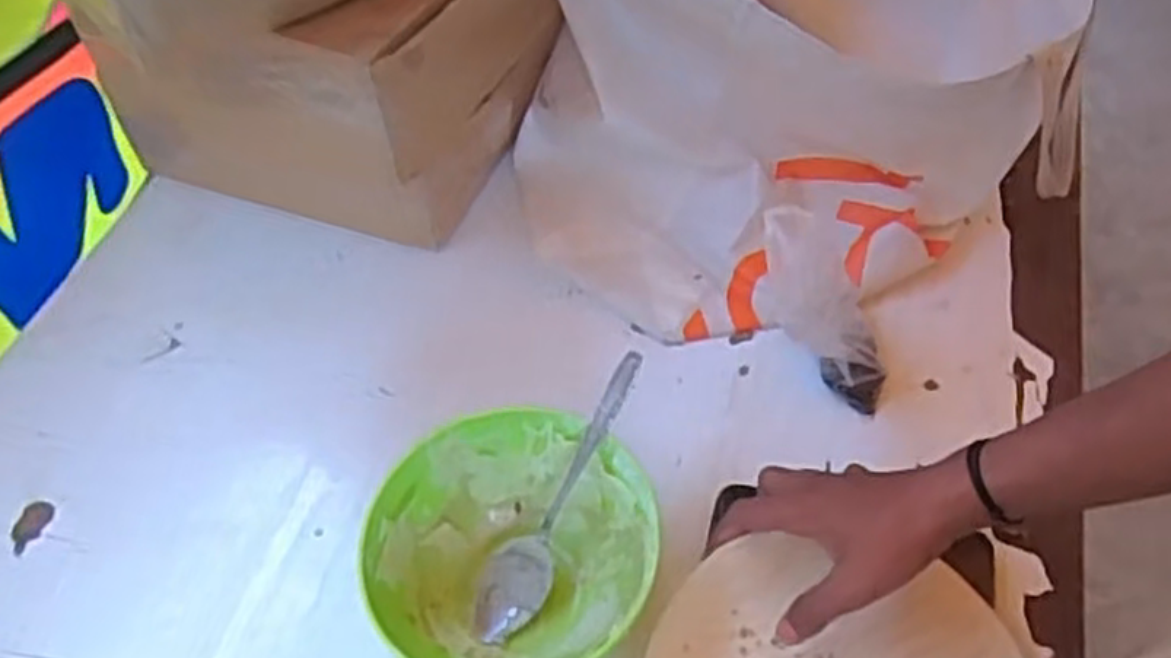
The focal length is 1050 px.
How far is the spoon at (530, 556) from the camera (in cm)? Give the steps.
Edges: (626, 354), (511, 636)
Physical size parallel to the image plane ≈ 17.1 cm
Size in the image = √((626 − 511)² + (636 − 354)²) = 305 px
Distance from the camera = focal length × physical size ÷ size in the image = 1050 × 17.1 ÷ 305 = 58.9 cm
